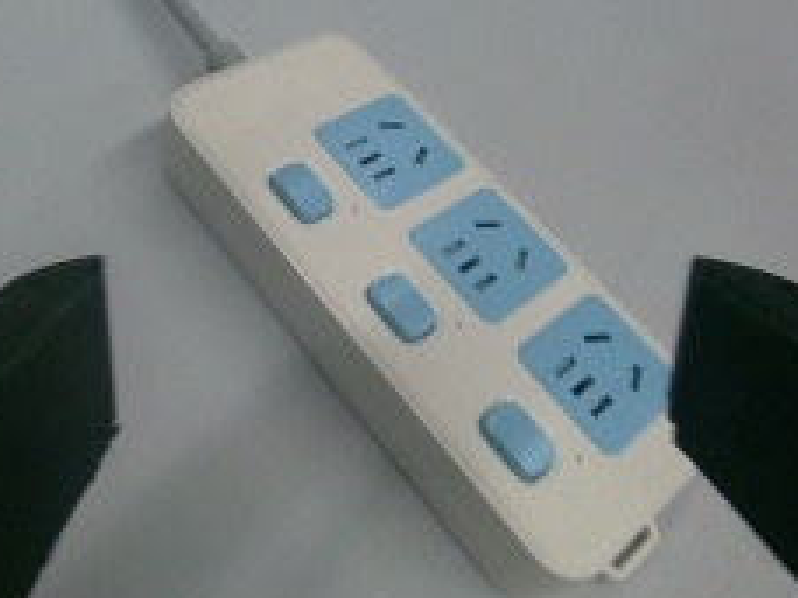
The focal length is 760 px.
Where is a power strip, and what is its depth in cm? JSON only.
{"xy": [425, 288], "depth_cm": 19.6}
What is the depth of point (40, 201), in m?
0.223
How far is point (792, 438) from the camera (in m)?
0.076
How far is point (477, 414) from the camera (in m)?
0.180
